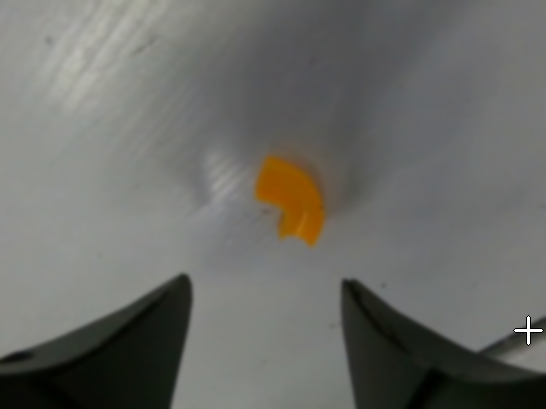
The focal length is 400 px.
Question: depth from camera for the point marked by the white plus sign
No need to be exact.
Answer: 0.23 meters

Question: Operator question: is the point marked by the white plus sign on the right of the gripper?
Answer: yes

